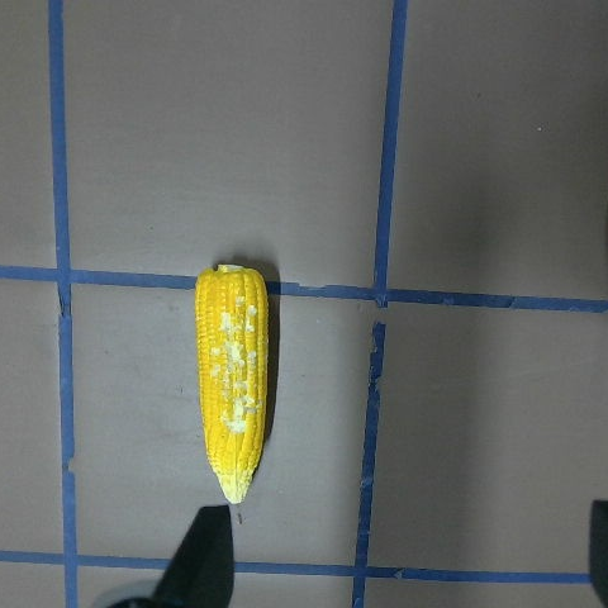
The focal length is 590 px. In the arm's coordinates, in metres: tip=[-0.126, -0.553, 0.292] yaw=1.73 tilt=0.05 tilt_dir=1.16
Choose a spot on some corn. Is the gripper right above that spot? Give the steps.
Corn: at (232, 294)
Going straight down, the gripper lands at: (362, 326)
Gap right in the picture ~ -0.090 m
Gap up in the picture ~ 0.033 m
Picture right, in the arm's axes = (cos(yaw), sin(yaw)) = (cos(1.73), sin(1.73)) = (-0.159, 0.987)
Picture up, in the arm's axes = (-sin(yaw), cos(yaw)) = (-0.987, -0.159)
Move = gap right * picture right + gap up * picture up = -0.090 * (-0.159, 0.987) + 0.033 * (-0.987, -0.159) = (-0.018, -0.094) m
New position = tip + move = (-0.126, -0.553) + (-0.018, -0.094) = (-0.144, -0.647) m
Distance to move = sqrt((-0.018)**2 + (-0.094)**2) = 0.096 m
Lined up (within 0.02 m)? 0.096 >= 0.02, so no
